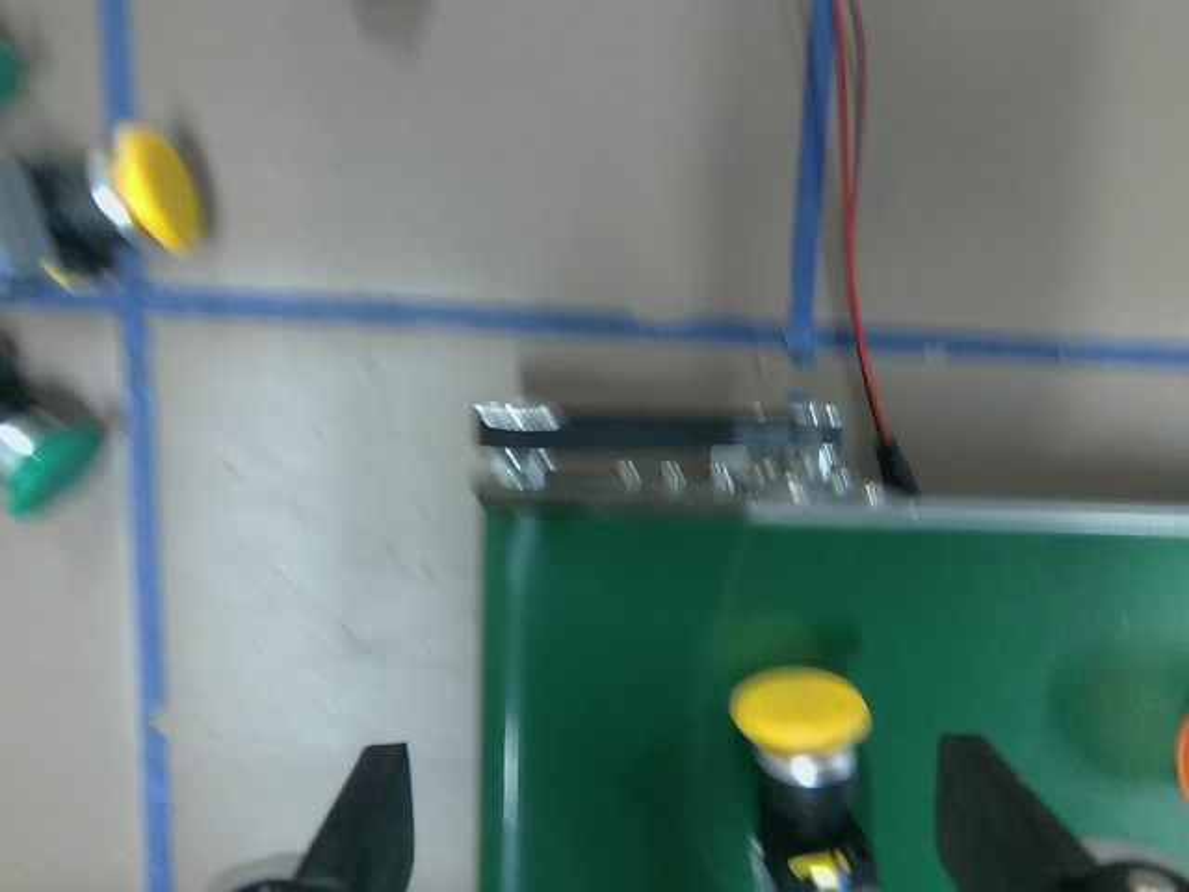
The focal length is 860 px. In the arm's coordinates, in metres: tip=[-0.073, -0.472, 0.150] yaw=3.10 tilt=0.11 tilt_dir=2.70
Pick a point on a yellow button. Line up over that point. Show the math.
Yellow button: at (794, 710)
Spot straight below the gripper: (609, 587)
Error right in the image ~ 0.056 m
Error up in the image ~ -0.041 m
Image right, in the arm's axes = (cos(yaw), sin(yaw)) = (cos(3.10), sin(3.10)) = (-0.999, 0.042)
Image up, in the arm's axes = (-sin(yaw), cos(yaw)) = (-0.042, -0.999)
Move = error right * image right + error up * image up = 0.056 * (-0.999, 0.042) + (-0.041) * (-0.042, -0.999) = (-0.054, 0.043) m
Target = tip + move = (-0.073, -0.472) + (-0.054, 0.043) = (-0.127, -0.429) m
Distance to move = sqrt((-0.054)**2 + 0.043**2) = 0.069 m
Lined up already (within 0.02 m)? 0.069 >= 0.02, so no
